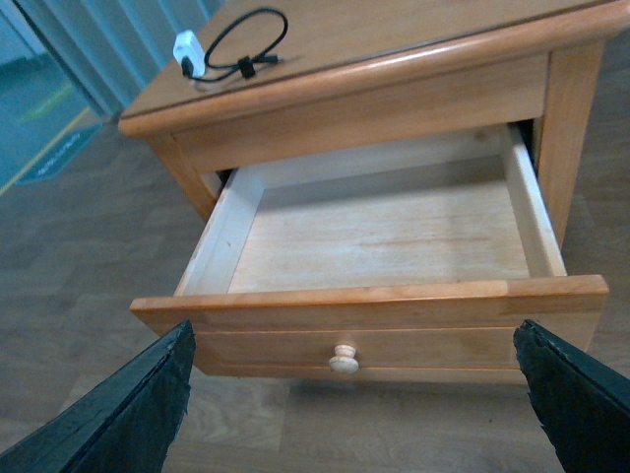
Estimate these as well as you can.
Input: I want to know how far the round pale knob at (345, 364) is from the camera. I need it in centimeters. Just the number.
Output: 31.9
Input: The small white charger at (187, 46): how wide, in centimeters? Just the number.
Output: 3.1
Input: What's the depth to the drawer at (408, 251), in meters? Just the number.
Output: 0.432
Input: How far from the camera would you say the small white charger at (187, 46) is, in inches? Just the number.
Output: 16.0
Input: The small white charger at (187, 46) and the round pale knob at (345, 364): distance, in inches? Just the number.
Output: 13.9
